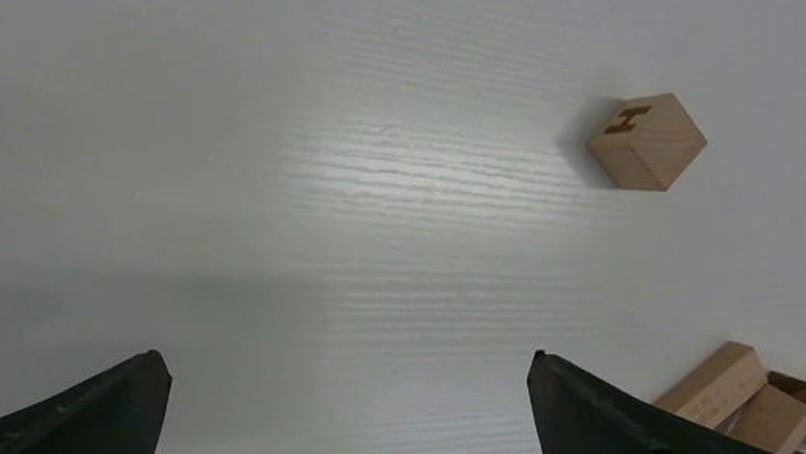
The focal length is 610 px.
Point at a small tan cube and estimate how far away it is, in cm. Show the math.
Pixel: (649, 142)
Edge pixels: (616, 110), (680, 174)
Span in pixels = √((680 - 616)² + (174 - 110)²) = 91 px
Physical span ≈ 4.0 cm
Distance = focal length × physical span / span in pixels = 610 × 4.0 / 91 = 26.8 cm
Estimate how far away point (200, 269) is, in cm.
23.9
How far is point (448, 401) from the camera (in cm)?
28.1
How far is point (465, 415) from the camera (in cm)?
28.5
